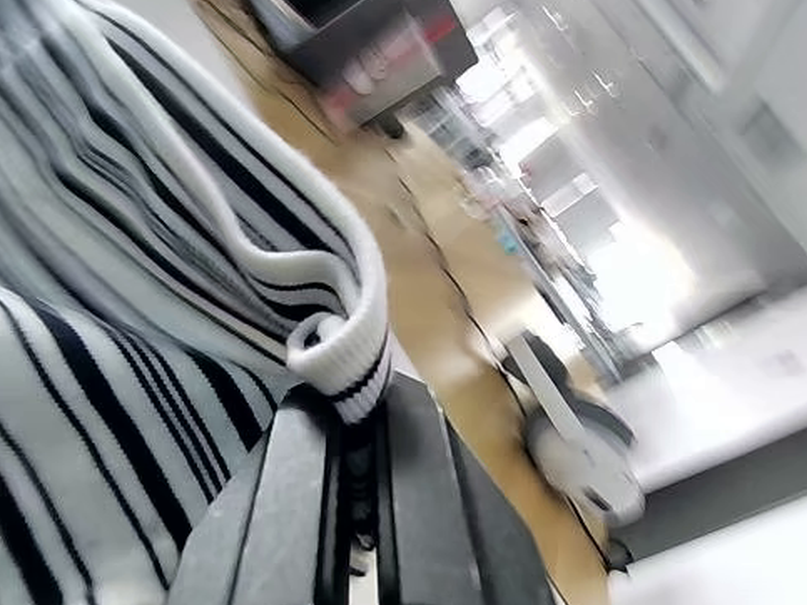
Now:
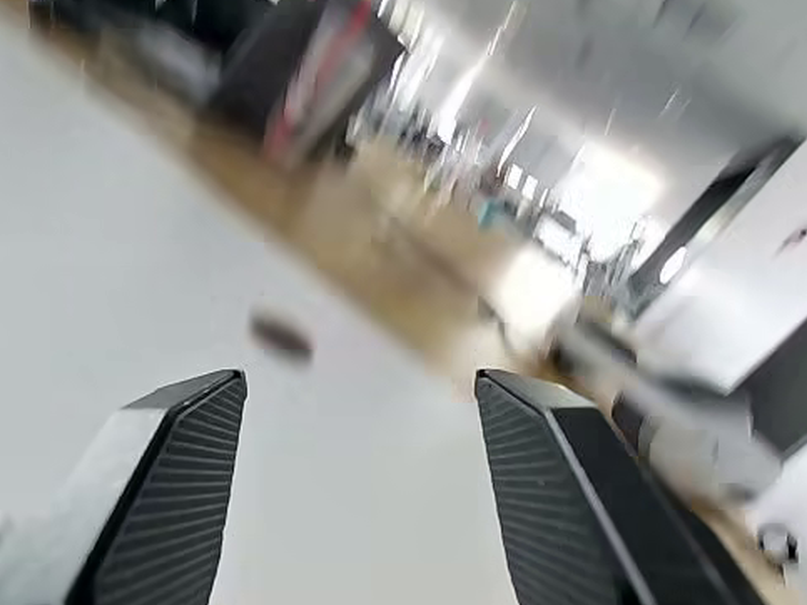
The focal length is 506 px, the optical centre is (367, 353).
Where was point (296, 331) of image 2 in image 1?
hidden
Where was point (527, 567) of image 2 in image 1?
on the gripper
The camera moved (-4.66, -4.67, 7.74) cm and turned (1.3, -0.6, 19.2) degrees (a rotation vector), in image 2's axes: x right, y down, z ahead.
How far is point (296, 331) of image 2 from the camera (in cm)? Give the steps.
Same point in image 1: hidden, so can't triangulate
Depth by eye ≈ 35.1 cm
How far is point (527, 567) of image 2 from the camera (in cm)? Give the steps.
Same point in image 1: it moves with the camera, so can't triangulate
Depth by eye ≈ 7.8 cm
